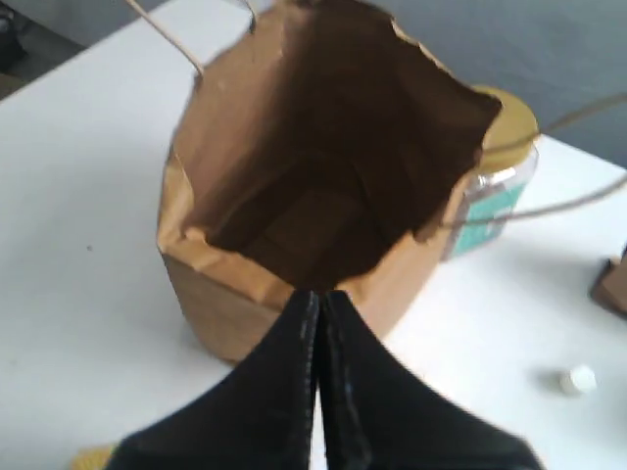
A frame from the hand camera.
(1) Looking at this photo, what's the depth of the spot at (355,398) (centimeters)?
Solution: 6.9 centimeters
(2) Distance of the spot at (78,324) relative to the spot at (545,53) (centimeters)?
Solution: 78.0 centimeters
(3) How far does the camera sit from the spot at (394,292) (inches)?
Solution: 11.4 inches
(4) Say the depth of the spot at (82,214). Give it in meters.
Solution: 0.574 meters
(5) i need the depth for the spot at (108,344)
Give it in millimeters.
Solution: 480 millimeters
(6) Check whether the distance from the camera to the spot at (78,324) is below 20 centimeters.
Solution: no
